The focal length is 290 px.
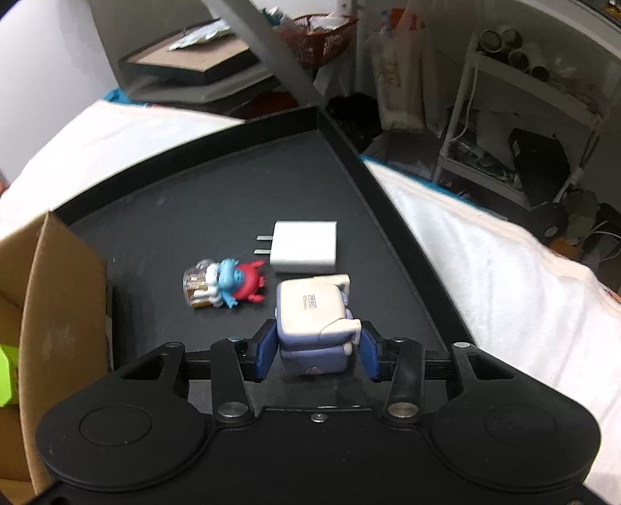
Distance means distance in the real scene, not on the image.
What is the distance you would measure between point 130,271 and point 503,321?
0.305 metres

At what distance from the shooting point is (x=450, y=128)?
0.492 metres

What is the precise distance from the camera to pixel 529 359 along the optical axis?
16.0 cm

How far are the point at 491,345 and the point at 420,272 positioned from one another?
0.245 feet

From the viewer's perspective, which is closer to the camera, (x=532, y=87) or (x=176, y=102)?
(x=532, y=87)

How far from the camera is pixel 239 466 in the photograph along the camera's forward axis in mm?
40

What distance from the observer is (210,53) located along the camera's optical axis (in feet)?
1.771

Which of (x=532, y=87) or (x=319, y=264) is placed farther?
(x=532, y=87)

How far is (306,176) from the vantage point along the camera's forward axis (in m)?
0.261

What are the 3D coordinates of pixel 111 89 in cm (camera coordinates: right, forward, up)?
(-114.1, 109.1, 91.9)

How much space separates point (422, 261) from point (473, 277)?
49mm

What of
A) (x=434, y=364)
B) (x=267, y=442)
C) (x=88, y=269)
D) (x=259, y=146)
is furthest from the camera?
(x=259, y=146)

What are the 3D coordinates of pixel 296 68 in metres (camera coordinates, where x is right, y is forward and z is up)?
(-0.041, 0.464, 0.351)

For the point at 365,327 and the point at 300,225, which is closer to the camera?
the point at 365,327

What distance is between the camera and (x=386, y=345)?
9.9 cm

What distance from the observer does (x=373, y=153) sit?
2.222ft

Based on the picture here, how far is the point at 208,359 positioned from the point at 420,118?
575 mm

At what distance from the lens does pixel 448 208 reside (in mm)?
230

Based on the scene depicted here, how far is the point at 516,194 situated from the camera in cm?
49.4

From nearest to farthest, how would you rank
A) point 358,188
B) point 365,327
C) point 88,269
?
point 365,327 → point 88,269 → point 358,188

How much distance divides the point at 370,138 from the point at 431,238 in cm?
48.7

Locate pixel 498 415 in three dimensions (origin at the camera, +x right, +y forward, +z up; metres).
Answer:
(0.039, 0.047, -0.035)

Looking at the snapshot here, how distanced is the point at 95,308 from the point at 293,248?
0.152 metres
